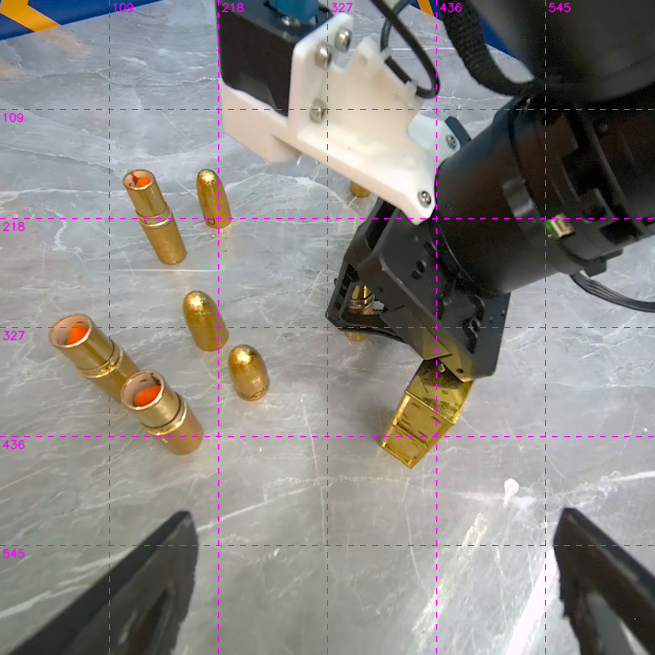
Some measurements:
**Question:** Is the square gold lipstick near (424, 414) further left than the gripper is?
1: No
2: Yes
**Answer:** 1

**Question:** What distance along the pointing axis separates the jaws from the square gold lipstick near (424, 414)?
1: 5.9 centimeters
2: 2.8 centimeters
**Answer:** 1

